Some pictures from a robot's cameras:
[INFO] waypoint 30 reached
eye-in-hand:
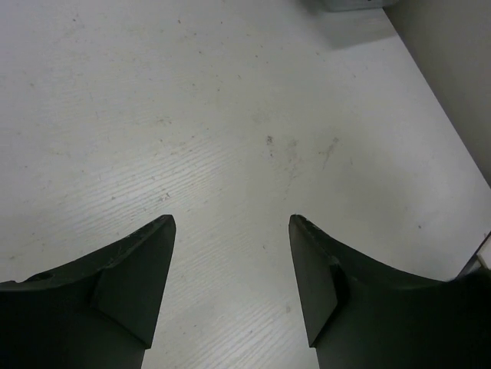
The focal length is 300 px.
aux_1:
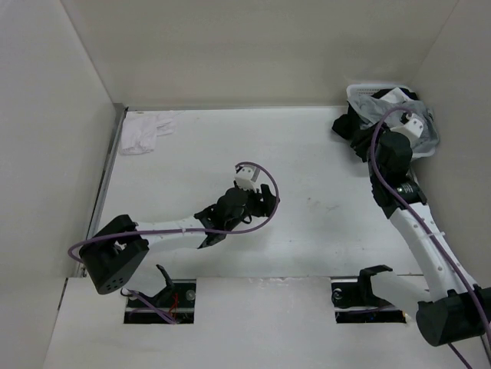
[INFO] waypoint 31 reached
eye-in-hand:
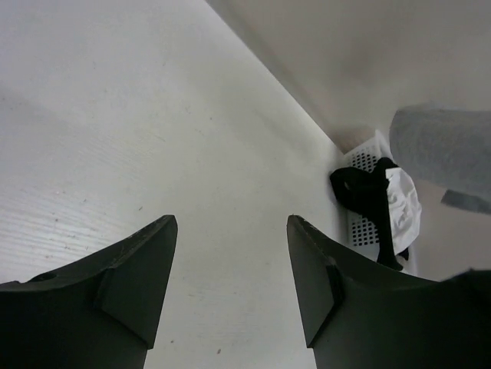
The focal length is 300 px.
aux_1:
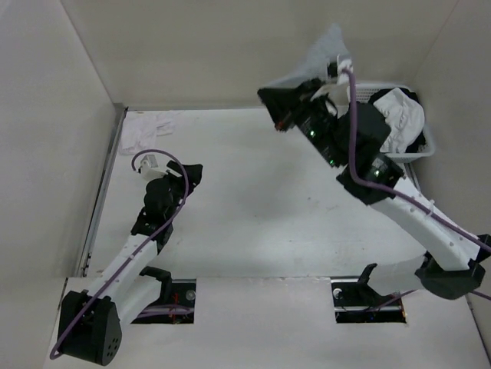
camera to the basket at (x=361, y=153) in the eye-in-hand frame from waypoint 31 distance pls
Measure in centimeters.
roughly 75.9cm

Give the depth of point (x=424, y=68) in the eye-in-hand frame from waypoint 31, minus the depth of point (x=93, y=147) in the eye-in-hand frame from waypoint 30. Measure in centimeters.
33.2cm

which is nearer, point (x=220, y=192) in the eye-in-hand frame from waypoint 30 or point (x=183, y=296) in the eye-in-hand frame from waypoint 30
point (x=183, y=296) in the eye-in-hand frame from waypoint 30

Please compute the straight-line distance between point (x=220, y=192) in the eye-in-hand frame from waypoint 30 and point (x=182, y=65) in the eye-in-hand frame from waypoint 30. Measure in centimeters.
roughly 13.9cm

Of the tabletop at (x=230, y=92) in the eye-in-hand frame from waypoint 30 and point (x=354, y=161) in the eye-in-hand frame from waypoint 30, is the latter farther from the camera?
yes

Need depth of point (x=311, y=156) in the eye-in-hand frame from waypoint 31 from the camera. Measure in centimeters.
roughly 65.3cm

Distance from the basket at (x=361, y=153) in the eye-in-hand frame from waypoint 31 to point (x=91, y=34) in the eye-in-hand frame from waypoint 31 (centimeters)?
roughly 65.3cm

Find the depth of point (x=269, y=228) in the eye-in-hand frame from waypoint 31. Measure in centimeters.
roughly 47.2cm

